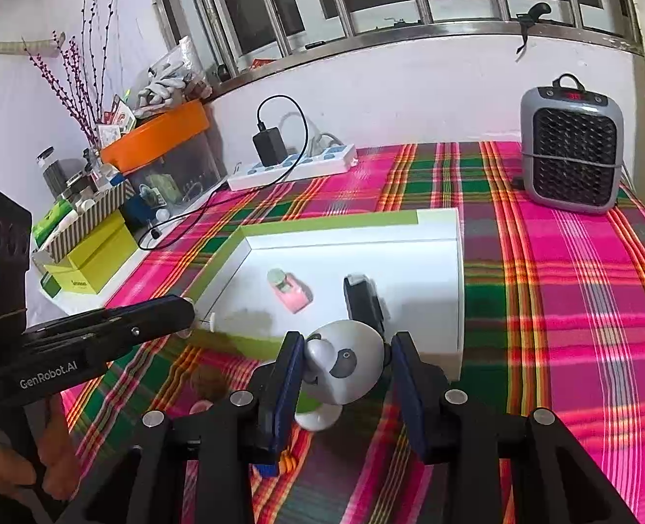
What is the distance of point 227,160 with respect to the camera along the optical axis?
70.1cm

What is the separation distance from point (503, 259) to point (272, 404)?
23.4 cm

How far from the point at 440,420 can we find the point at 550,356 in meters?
0.143

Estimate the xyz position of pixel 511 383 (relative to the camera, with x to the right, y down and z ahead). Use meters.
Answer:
(0.115, 0.076, 0.147)

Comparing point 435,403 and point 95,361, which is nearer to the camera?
point 435,403

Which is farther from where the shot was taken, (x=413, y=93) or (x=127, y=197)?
(x=127, y=197)

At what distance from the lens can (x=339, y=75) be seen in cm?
47.9

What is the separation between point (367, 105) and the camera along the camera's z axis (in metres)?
0.499

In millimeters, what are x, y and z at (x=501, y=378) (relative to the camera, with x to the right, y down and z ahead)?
(110, 73, 153)

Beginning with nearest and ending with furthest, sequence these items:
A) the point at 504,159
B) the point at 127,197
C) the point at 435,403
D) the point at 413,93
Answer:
the point at 435,403 < the point at 504,159 < the point at 413,93 < the point at 127,197

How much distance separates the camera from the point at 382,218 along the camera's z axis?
10.64 inches

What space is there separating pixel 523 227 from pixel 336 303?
20.1cm

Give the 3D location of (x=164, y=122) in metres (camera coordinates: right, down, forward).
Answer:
(-0.321, -0.276, 0.493)

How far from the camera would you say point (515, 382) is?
0.146 metres

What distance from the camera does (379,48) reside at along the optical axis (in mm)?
418

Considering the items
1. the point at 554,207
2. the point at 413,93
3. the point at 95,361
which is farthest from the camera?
the point at 413,93

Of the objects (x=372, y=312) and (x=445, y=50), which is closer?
(x=372, y=312)

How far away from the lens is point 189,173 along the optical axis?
614mm

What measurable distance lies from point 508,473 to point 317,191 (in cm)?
41.5

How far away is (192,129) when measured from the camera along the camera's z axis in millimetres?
564

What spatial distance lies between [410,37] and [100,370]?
0.570 metres

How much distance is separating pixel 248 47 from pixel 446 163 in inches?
23.19

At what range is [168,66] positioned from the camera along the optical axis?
50.5 centimetres
